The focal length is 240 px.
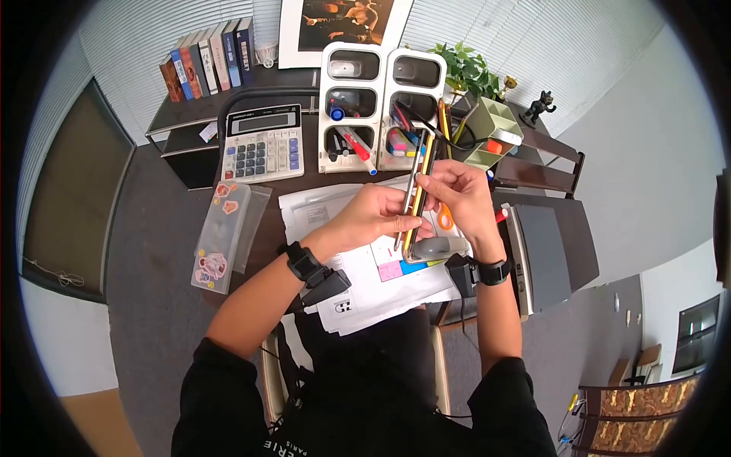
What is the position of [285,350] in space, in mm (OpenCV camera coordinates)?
(-229, 312, 512)

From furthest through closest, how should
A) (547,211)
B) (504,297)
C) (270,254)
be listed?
(547,211) > (270,254) > (504,297)

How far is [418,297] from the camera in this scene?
1.240 feet

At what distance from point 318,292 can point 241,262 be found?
143mm

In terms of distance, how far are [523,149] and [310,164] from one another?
1.40m

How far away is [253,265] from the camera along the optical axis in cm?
33.6

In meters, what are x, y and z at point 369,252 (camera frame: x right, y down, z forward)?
(-0.010, 0.039, 0.381)

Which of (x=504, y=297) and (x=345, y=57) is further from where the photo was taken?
(x=345, y=57)

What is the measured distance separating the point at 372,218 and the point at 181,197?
125.7 centimetres

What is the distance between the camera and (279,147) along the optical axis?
39.2 centimetres

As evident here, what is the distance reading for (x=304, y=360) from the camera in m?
0.47

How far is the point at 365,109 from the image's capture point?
1.436ft

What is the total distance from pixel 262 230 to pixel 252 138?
0.19 m

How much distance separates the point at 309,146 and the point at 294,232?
184mm

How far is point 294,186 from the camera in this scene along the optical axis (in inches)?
15.52

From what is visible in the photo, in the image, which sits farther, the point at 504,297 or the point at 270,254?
the point at 270,254

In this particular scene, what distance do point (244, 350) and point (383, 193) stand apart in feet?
0.97

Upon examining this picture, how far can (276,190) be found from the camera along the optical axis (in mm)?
385

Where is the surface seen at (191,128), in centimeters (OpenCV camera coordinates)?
(-81.7, -44.6, 73.5)

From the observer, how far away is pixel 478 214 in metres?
0.28

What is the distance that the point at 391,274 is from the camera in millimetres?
382

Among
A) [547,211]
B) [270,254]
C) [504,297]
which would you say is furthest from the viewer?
[547,211]
